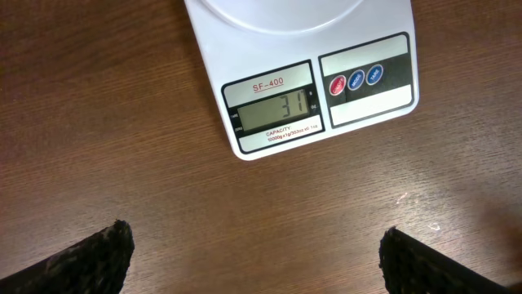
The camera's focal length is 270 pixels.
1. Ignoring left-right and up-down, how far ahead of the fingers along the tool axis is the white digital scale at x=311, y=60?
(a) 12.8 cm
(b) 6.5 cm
(a) 12.8 cm
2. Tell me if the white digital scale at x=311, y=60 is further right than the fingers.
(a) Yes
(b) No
(a) Yes
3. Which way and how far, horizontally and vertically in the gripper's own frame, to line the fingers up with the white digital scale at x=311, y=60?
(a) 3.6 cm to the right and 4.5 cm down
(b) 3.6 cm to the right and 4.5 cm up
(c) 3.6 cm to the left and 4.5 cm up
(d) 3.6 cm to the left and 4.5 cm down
(b) 3.6 cm to the right and 4.5 cm up
